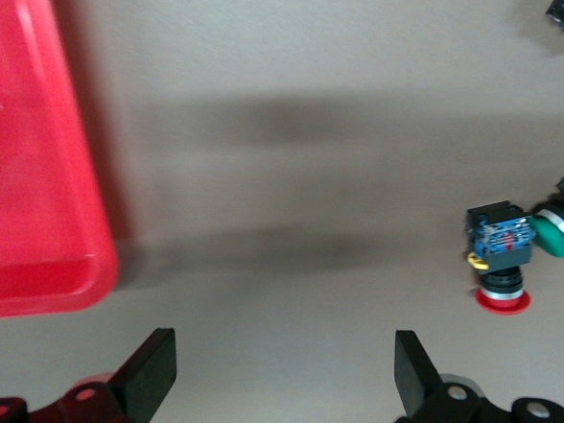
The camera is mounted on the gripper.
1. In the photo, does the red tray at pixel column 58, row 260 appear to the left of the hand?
Yes
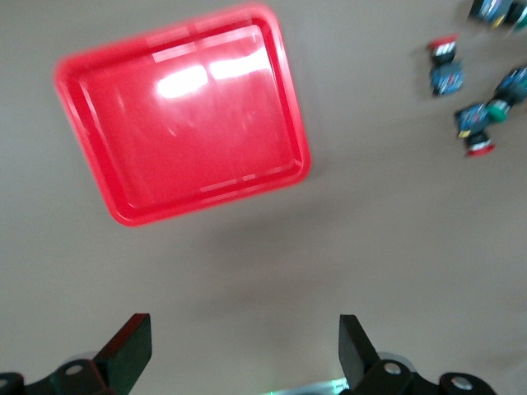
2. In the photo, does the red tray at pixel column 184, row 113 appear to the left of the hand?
Yes
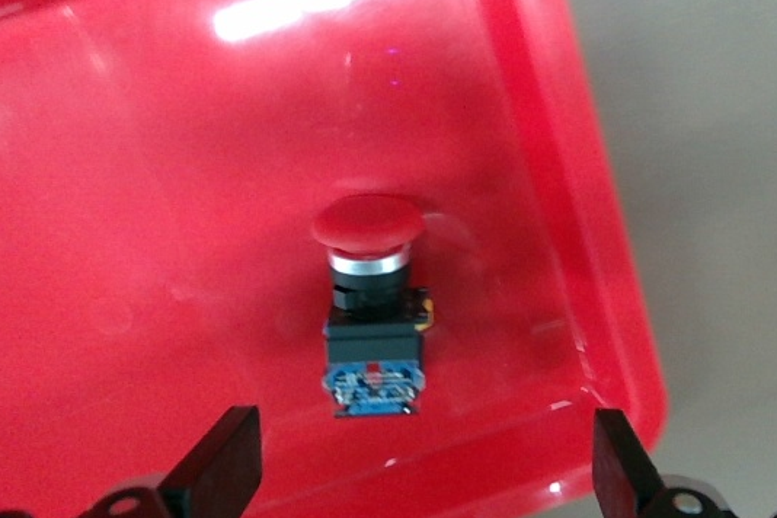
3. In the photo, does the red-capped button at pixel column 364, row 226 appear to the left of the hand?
Yes
